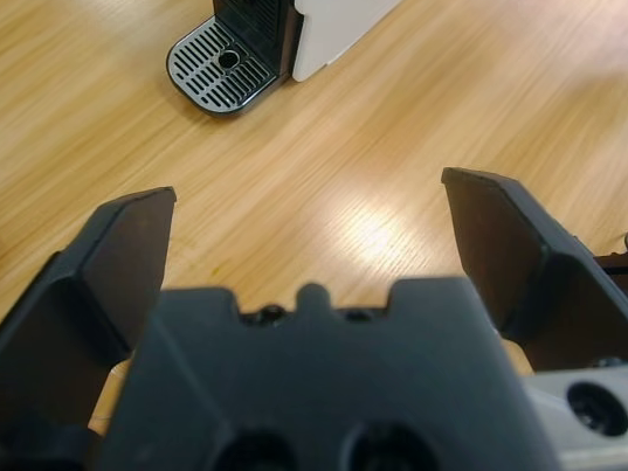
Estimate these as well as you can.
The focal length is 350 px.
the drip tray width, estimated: 8.5 cm.
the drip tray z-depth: 31.2 cm.
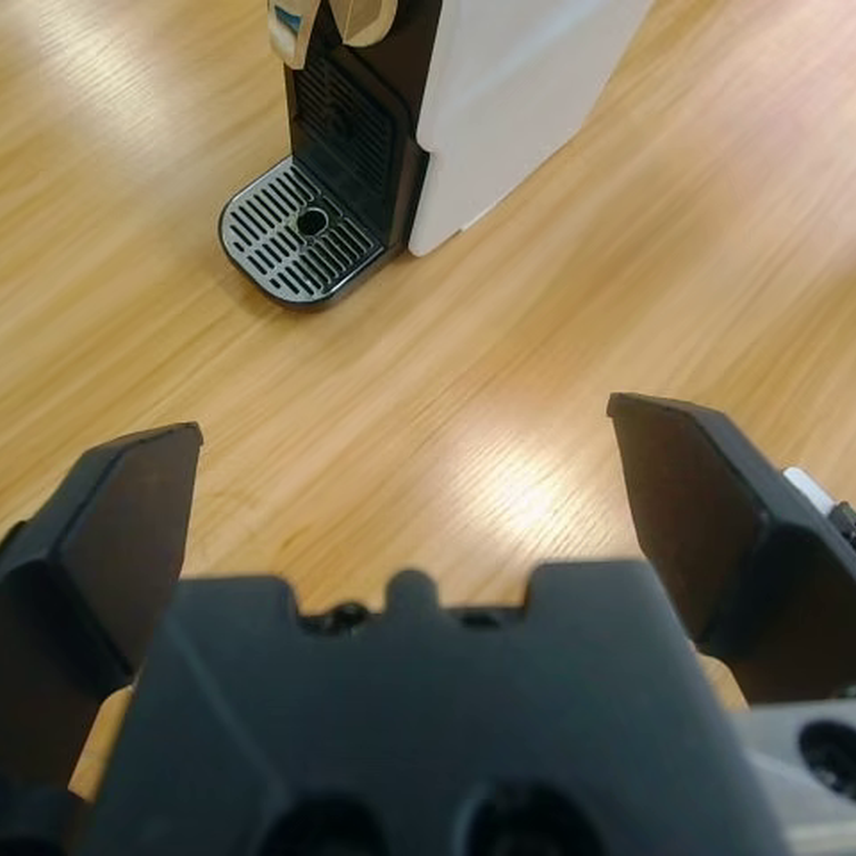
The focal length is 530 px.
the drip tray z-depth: 31.3 cm.
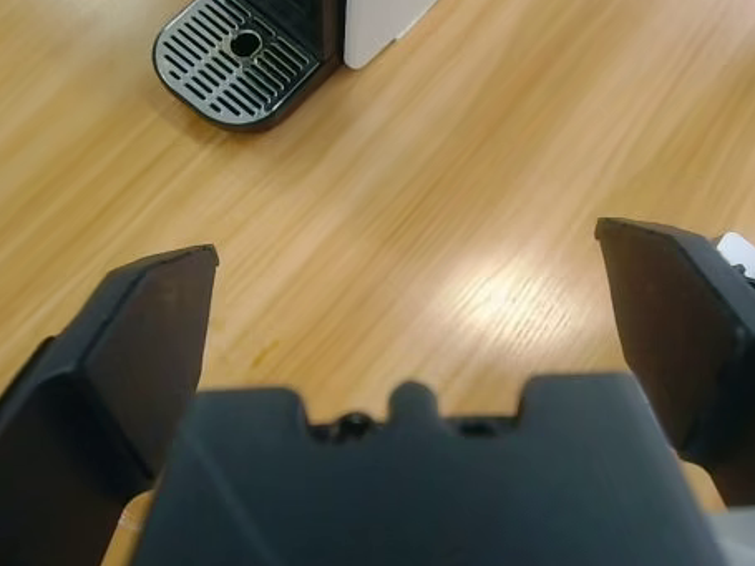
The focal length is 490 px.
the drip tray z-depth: 29.7 cm.
